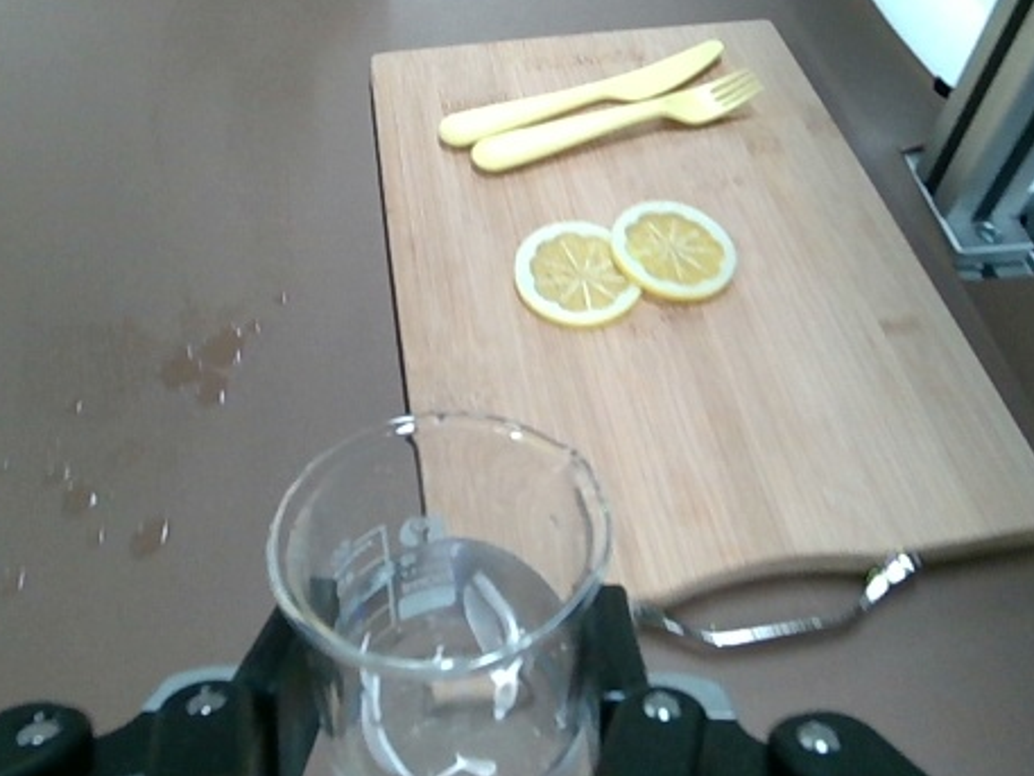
> Which object, the pouring lip at column 311, row 625 or the cup at column 440, row 546, has more distance to the camera?
The cup is farther.
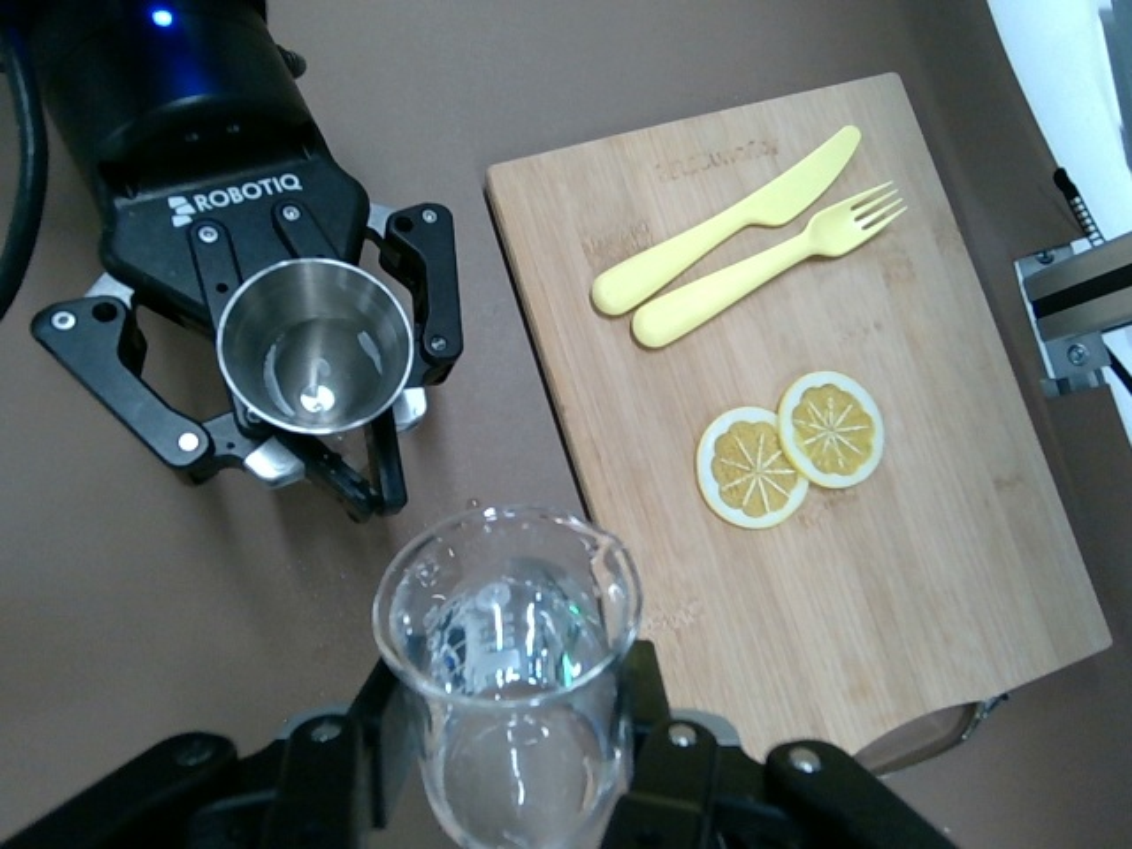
> Which object, the metal cup at column 312, row 335 or the wooden cutting board at column 925, row 588, has more distance to the camera?
The wooden cutting board is farther.
